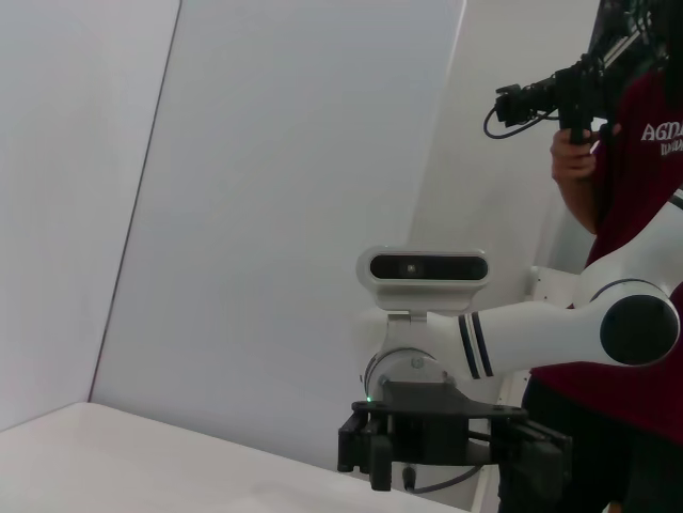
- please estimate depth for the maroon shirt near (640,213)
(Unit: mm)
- About 1044 millimeters.
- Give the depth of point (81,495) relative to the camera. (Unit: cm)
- About 61.9 centimeters.
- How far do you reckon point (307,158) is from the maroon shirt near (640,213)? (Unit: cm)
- About 54.8 centimeters.
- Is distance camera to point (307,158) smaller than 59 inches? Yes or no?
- Yes.
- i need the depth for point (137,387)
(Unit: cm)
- About 92.5 centimeters.
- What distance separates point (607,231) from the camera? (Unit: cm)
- About 108.7 centimeters.
